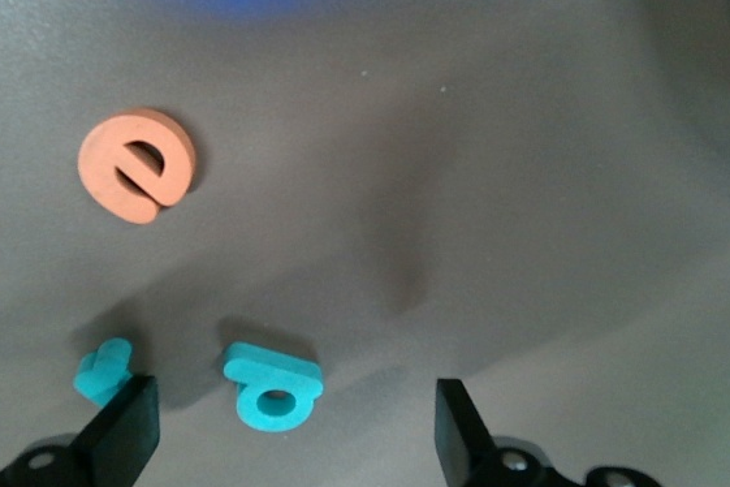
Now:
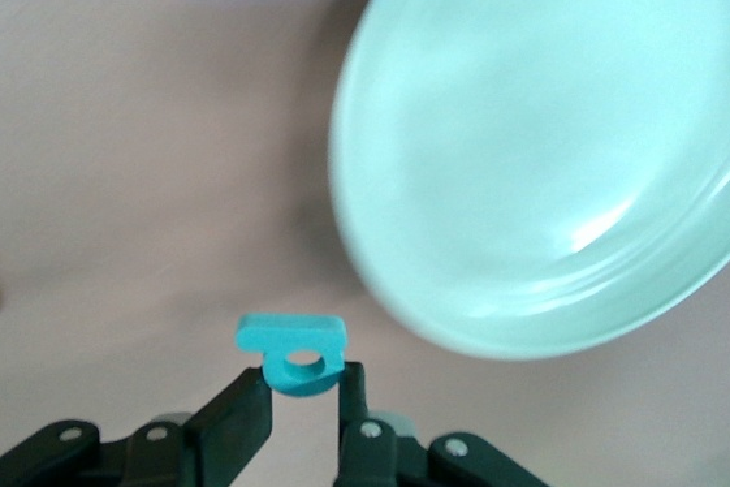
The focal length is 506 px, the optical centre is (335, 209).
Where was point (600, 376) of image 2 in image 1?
out of view
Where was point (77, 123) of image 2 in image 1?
out of view
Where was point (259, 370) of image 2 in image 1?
on the gripper
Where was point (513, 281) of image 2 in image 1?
out of view
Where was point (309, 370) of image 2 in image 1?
moved
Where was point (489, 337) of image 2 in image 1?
out of view
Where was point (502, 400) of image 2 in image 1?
out of view
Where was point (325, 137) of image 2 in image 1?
out of view
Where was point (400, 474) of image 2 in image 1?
on the gripper
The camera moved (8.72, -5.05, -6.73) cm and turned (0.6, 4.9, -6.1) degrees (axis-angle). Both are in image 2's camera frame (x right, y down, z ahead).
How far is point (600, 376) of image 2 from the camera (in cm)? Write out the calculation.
Match in image 1: out of view, so can't triangulate
Depth ≈ 27.1 cm
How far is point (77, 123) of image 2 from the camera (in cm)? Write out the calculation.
Match in image 1: out of view, so can't triangulate
Depth ≈ 17.1 cm
